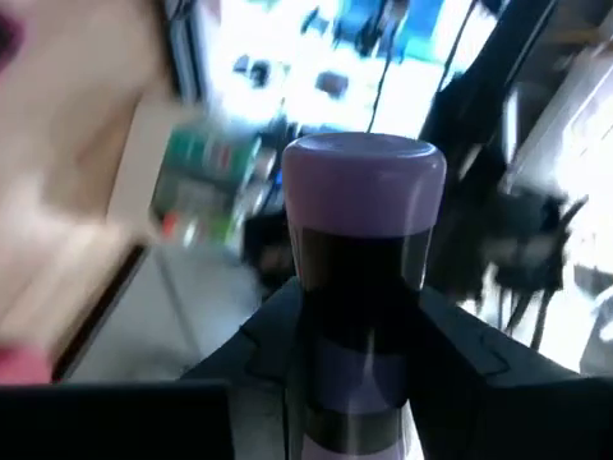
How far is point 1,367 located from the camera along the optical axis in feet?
1.33

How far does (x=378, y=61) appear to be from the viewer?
4892mm

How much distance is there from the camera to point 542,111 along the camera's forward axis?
4560 millimetres

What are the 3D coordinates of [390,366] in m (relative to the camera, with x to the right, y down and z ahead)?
(0.018, 0.029, 0.087)

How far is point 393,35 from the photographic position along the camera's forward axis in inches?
176.30

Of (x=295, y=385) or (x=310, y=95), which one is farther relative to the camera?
(x=310, y=95)

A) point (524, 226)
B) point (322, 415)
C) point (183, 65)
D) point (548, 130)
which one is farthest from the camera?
point (548, 130)

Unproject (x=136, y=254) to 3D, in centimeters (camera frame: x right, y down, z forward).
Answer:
(-25.8, 3.7, 63.8)

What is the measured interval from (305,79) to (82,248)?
4476mm

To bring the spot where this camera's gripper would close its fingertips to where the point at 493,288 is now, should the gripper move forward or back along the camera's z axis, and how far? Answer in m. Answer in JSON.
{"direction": "forward", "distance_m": 0.107}

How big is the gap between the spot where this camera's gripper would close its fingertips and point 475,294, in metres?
0.13

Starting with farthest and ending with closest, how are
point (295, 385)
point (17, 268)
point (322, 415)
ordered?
point (17, 268)
point (322, 415)
point (295, 385)

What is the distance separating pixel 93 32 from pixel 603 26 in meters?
5.22

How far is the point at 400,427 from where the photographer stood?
93 millimetres

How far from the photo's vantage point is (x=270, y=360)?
6.4 cm

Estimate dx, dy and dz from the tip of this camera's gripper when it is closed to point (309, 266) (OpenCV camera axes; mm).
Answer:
(-14, -10, -23)

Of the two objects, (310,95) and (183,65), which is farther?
(310,95)

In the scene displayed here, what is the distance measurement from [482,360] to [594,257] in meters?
3.90

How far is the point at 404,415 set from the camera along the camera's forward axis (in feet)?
0.31

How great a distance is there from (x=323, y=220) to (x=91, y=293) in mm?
571

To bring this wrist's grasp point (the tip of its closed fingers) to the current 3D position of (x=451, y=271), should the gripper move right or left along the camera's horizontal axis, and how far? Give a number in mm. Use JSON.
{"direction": "right", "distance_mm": 62}

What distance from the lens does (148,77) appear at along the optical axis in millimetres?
544

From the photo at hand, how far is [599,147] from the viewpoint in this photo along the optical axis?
144.79 inches

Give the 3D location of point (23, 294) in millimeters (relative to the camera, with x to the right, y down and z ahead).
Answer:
(-296, 68, 443)

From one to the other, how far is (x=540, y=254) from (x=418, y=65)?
519.4 centimetres

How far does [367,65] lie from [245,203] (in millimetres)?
4808
